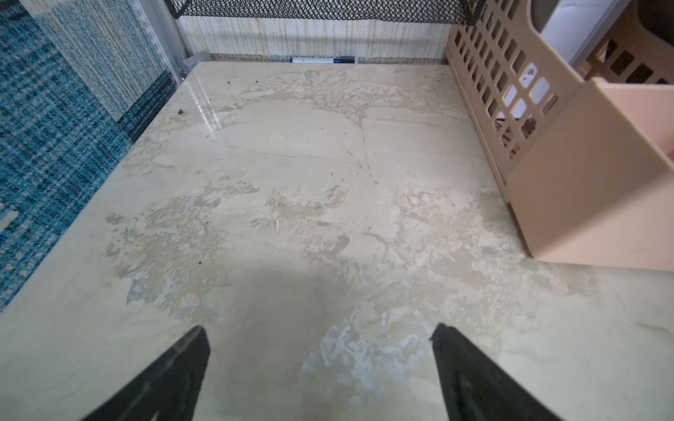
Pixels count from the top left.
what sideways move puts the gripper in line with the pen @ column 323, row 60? It comes to 0.9 cm left.
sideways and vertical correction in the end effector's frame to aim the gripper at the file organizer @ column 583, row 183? Move 14.9 cm right and 3.7 cm up.
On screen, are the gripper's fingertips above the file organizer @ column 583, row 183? No.
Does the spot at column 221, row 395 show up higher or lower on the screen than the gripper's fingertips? In the shot, the spot at column 221, row 395 appears lower than the gripper's fingertips.
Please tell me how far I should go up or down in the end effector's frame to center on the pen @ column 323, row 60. Just 11.2 cm up.
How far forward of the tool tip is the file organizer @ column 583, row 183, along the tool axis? About 6.7 cm, forward only.
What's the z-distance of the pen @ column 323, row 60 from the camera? The depth is 37.5 cm.
